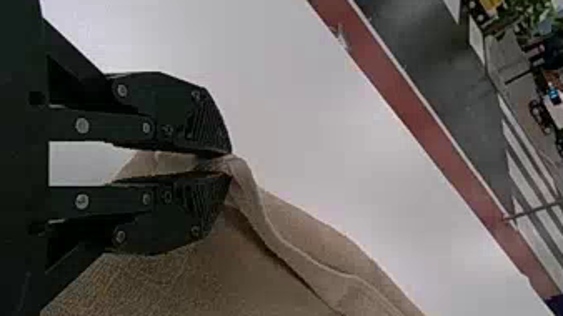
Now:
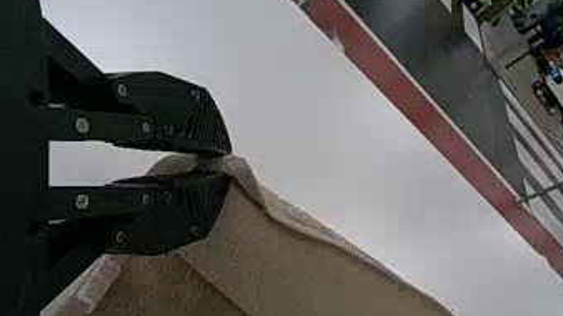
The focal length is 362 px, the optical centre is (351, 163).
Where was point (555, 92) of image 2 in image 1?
[551, 113]
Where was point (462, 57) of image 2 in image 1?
[463, 67]
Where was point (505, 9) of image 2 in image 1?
[511, 25]
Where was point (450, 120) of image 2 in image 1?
[446, 130]
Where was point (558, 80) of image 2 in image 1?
[556, 101]
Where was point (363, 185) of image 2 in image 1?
[355, 198]
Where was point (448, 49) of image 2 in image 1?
[451, 58]
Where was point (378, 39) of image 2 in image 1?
[383, 41]
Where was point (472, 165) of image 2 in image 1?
[463, 178]
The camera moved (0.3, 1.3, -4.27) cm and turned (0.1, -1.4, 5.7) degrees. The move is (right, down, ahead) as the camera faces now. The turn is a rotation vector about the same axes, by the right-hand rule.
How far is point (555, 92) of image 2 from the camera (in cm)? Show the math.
Same point in image 1: (551, 113)
Lens distortion: small
Corrected for the turn = (551, 113) rotated by (-0.1, 1.4, -5.7) degrees = (557, 93)
Shift in x = 557 − 555 = 2 px, too small to triangulate
Estimated depth ≈ 755.4 cm
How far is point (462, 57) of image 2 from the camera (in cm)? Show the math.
Same point in image 1: (463, 67)
Lens distortion: small
Corrected for the turn = (463, 67) rotated by (-0.1, 1.4, -5.7) degrees = (463, 56)
Shift in x = 463 − 462 = 1 px, too small to triangulate
Estimated depth ≈ 511.7 cm
